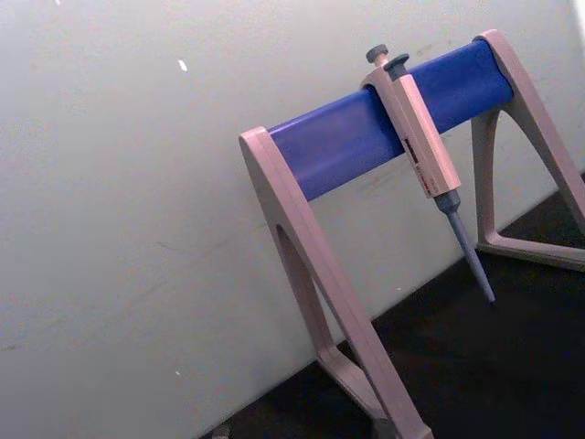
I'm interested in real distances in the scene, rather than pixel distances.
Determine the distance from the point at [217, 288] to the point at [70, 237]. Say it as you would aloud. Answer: Fifteen centimetres.
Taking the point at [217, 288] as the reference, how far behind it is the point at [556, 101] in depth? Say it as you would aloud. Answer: Fifteen centimetres.
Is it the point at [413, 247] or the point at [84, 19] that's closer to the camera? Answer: The point at [84, 19].
